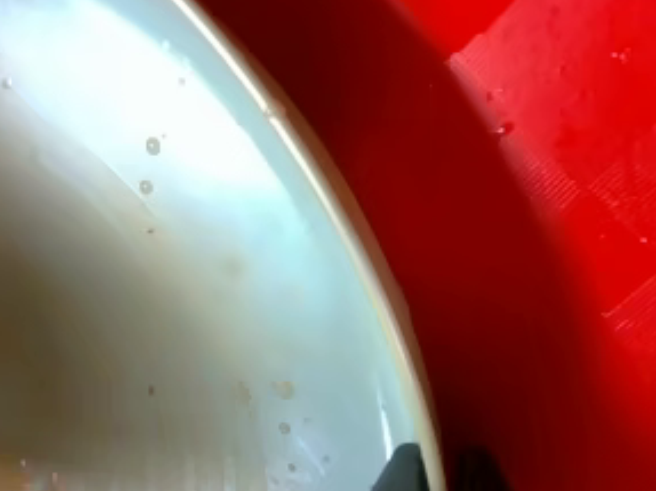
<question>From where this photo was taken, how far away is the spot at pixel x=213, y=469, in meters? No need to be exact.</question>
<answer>0.11</answer>
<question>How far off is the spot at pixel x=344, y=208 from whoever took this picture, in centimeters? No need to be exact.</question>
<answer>9</answer>
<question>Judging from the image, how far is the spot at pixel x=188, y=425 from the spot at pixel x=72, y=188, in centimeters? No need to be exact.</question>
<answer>4</answer>
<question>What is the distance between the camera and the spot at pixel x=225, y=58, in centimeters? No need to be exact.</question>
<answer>9</answer>
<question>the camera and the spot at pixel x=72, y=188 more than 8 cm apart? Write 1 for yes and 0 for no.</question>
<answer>1</answer>
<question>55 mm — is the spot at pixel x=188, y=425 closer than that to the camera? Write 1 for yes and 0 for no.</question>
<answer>0</answer>
